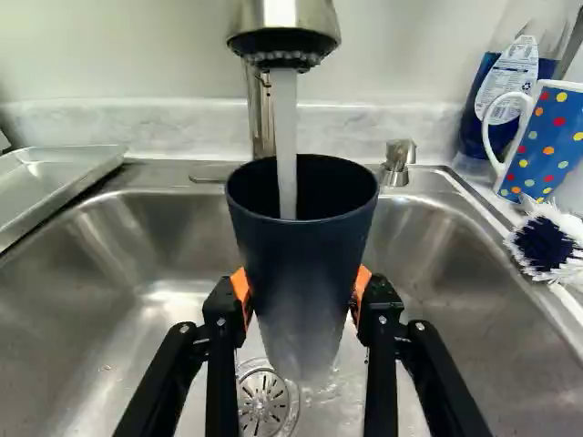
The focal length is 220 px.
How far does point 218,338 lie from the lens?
113 millimetres

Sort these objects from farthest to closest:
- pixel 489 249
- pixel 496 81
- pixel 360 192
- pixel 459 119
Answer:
pixel 459 119 > pixel 496 81 > pixel 489 249 > pixel 360 192

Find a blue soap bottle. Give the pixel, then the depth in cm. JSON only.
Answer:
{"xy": [501, 90], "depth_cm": 28.4}

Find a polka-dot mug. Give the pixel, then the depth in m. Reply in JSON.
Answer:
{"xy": [545, 140], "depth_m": 0.245}

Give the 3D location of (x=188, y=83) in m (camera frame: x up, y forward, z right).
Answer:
(0.246, 0.355, -0.189)

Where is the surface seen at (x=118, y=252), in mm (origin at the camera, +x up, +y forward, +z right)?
(-35, 334, -285)

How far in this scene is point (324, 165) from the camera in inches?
5.01

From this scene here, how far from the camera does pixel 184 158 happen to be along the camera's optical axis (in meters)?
0.396

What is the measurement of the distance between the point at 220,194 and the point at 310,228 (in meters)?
0.273

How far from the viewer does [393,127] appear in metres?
0.369

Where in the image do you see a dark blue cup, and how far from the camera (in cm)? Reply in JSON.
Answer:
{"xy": [300, 246], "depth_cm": 8.1}

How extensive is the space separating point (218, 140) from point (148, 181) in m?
0.134

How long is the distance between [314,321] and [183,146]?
0.412 m

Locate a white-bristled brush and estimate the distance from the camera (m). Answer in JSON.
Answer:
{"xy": [547, 246], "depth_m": 0.188}

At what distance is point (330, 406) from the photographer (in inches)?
11.78

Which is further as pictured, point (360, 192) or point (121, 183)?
point (121, 183)

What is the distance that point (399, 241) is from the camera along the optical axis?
1.110 ft

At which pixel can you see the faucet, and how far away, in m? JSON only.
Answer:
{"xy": [284, 31], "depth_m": 0.076}

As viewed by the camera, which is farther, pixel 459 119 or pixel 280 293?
pixel 459 119

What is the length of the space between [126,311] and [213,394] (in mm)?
370

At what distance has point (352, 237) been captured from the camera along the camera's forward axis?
8.8cm

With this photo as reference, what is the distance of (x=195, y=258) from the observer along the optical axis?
0.377m
